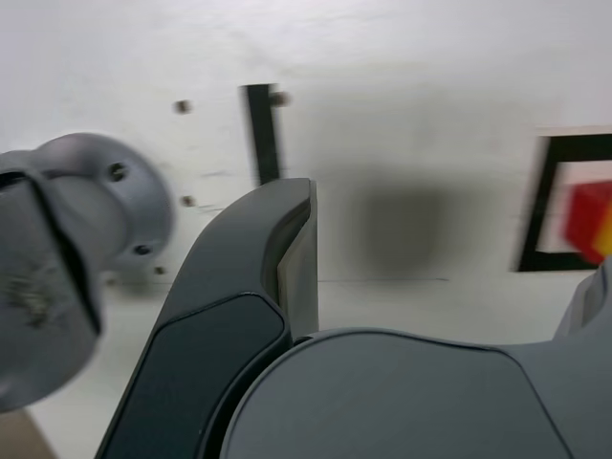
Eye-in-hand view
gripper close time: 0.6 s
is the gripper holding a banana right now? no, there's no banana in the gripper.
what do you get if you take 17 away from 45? it's 28
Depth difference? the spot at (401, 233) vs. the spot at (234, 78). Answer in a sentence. The gap is 4.8 centimetres.
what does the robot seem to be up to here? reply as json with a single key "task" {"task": "possibly moving in to pick up an object on the table"}
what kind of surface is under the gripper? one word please table
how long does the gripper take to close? 0.6 seconds
